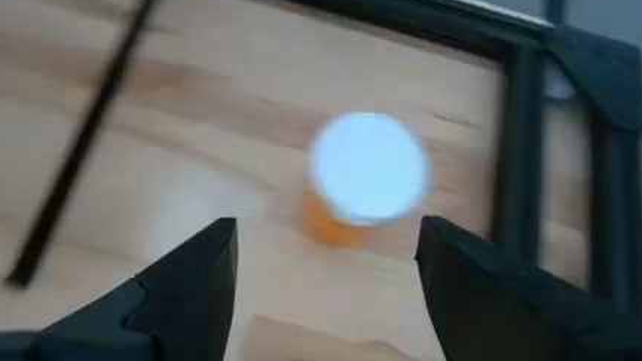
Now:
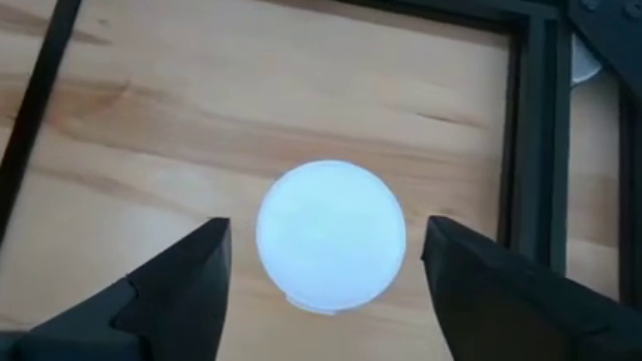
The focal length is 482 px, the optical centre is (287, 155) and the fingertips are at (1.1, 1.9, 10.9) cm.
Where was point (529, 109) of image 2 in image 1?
[517, 114]
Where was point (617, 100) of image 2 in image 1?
[587, 116]
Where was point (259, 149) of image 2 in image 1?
[293, 128]
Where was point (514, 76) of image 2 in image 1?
[505, 92]
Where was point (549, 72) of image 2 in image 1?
[533, 89]
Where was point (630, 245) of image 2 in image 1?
[597, 234]
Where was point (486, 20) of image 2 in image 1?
[484, 47]
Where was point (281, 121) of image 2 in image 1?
[313, 107]
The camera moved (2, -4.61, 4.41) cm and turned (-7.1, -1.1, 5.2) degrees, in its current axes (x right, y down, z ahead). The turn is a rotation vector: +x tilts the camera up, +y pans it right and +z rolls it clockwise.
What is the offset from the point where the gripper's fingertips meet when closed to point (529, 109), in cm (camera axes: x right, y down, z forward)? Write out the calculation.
In image 1: (517, 114)
Lens distortion: small
Corrected for the turn = (517, 114) rotated by (7.1, 1.1, -5.2) degrees = (526, 30)
Disparity in y = 30 - 109 = -79 px
Pixels from centre = 30 - 155 = -125 px
Depth = (focal length * move down - pixels from centre * move ahead) / disparity = (482 * (-4.61) - (-125) * 4.41) / (-79) = (-2222.02 - (-551.25)) / (-79) = -1670.77 / (-79) = 21.1 cm
Right of the camera = (x - centre x) * depth / focal length = (529 - 287) * 21.1 / 482 = 10.6 cm
Down from the camera = (y - centre y) * depth / focal length = (109 - 155) * 21.1 / 482 = -2.0 cm
From the fingertips = (right, down, depth) - fingertips = (10.6, -2.0, 21.1) - (1.1, 1.9, 10.9) = (9.5, -3.9, 10.2) cm
Between the fingers? no
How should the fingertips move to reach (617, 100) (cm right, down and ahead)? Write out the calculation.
In image 1: (587, 116)
Lens distortion: small
Corrected for the turn = (587, 116) rotated by (7.1, 1.1, -5.2) degrees = (599, 25)
Disparity in y = 25 - 100 = -75 px
Pixels from centre = 25 - 155 = -130 px
Depth = (focal length * move down - pixels from centre * move ahead) / disparity = (482 * (-4.61) - (-130) * 4.41) / (-75) = (-2222.02 - (-573.3)) / (-75) = -1648.72 / (-75) = 22.0 cm
Right of the camera ≈ 15.2 cm
Down from the camera ≈ -2.6 cm
From the fingertips = (right, down, depth) - fingertips = (15.2, -2.6, 22.0) - (1.1, 1.9, 10.9) = (14.1, -4.5, 11.1) cm
Between the fingers? no
